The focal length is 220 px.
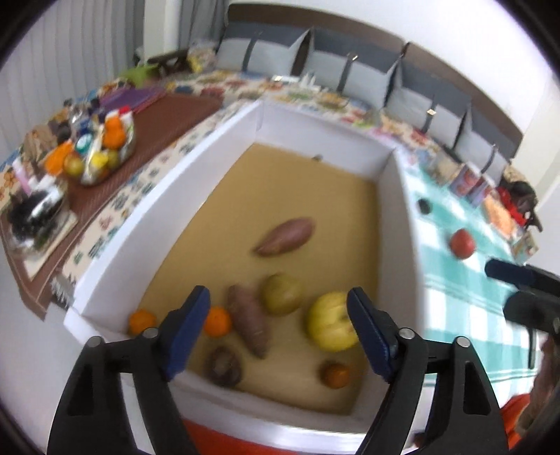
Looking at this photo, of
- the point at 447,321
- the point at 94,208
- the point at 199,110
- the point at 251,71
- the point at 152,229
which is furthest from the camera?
the point at 251,71

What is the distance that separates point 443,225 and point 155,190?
573 millimetres

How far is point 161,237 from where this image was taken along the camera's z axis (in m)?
0.235

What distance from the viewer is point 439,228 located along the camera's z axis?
40.1 centimetres

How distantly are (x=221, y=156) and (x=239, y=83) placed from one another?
3.019 feet

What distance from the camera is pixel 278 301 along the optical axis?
0.218 m

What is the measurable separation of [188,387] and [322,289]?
200 millimetres

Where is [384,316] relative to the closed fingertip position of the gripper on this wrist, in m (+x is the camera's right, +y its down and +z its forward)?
(0.048, 0.003, -0.049)

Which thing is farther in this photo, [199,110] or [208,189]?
[199,110]

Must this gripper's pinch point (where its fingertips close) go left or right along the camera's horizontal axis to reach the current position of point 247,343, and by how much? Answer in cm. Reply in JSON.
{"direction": "left", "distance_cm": 3.0}

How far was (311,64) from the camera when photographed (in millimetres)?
1020

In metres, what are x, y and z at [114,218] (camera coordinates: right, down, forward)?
(-0.270, -0.022, 0.284)

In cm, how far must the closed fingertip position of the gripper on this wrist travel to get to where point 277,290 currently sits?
9.5

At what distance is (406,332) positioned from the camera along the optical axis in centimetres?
7.0

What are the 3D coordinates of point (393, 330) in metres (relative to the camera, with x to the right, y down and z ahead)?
(0.048, 0.040, 0.072)

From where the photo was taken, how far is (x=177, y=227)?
0.882 feet

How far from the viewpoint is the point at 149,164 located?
37.0cm

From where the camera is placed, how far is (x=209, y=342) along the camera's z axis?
0.210 meters

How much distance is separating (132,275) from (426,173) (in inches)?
29.60

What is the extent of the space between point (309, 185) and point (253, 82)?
977mm

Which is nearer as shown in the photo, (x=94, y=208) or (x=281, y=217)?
(x=281, y=217)

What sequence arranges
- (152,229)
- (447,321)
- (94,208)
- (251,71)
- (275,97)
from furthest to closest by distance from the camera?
(251,71)
(275,97)
(94,208)
(447,321)
(152,229)

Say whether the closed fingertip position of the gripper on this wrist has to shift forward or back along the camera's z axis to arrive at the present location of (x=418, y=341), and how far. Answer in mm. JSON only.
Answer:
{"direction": "back", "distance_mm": 68}

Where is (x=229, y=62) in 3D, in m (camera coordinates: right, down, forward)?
(-0.307, -1.099, 1.059)

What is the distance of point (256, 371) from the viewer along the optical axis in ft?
0.653

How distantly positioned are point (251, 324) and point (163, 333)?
14.7cm

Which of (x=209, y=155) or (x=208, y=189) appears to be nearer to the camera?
(x=209, y=155)
